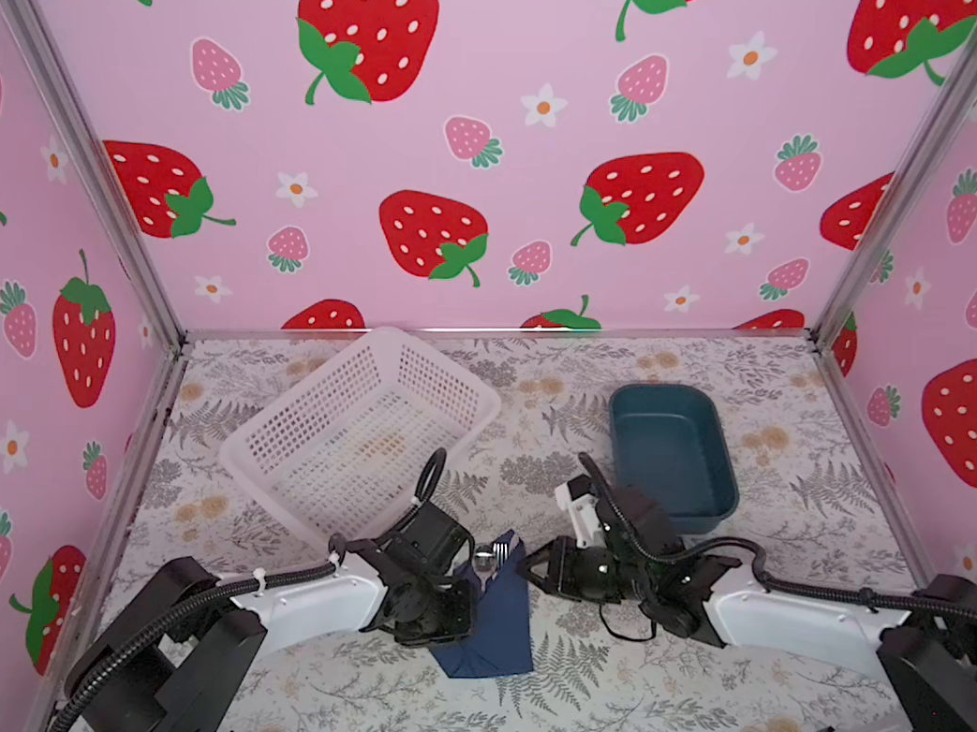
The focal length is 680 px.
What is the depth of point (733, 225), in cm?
111.5
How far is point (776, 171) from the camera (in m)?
1.043
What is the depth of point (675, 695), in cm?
84.3
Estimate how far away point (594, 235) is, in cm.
113.2
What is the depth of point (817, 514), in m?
1.008
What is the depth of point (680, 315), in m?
1.259
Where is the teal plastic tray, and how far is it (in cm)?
(672, 452), 110.8 cm
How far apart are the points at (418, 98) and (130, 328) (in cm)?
62.3
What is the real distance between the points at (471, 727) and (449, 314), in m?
0.699
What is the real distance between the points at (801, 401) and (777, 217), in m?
0.307
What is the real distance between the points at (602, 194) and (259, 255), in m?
0.573
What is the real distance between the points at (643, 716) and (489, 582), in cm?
25.1
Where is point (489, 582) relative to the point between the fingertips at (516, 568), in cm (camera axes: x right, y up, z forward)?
-3.2, -3.7, 7.3
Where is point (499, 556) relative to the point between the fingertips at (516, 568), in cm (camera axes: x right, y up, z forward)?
-1.6, -0.6, 9.5
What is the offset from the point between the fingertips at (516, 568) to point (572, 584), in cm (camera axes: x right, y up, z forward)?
5.7, 0.3, -8.6
